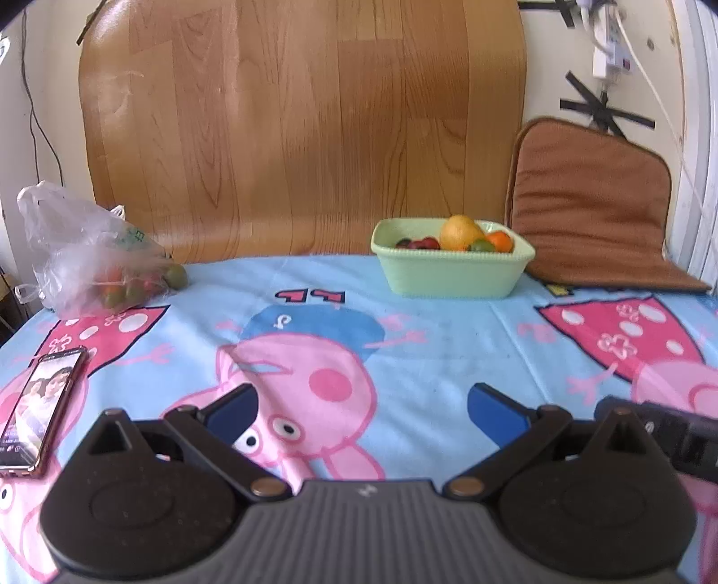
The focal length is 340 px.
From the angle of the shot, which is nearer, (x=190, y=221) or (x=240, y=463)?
(x=240, y=463)

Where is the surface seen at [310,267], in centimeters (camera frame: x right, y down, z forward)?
(-7.2, -5.2, 41.9)

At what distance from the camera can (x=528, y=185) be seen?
44.1 cm

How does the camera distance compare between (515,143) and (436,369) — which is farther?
(515,143)

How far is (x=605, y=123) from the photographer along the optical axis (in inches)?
15.01

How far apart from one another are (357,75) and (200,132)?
25.3cm

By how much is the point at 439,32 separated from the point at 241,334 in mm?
450

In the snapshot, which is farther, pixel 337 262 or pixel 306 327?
pixel 337 262

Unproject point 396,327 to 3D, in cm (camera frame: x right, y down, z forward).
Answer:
(2.5, 1.6, 29.0)

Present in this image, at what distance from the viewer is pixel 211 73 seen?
0.366 meters

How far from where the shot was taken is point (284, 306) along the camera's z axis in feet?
1.072

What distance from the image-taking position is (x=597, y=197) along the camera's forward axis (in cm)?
43.1

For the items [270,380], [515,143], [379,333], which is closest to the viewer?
[270,380]

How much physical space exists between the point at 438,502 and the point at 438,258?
26.9 cm

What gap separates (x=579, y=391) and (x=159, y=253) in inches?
19.41

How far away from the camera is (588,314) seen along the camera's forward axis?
0.293 meters

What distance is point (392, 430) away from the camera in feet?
0.626

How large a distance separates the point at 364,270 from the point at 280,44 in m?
0.348

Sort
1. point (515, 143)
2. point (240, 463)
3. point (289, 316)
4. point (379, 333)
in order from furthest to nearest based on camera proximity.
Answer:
point (515, 143) → point (289, 316) → point (379, 333) → point (240, 463)

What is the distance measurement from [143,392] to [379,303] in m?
0.233

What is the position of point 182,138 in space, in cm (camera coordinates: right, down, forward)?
(-29.2, -27.0, 42.1)

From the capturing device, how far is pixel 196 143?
1.400 ft

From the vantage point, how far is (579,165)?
0.411m
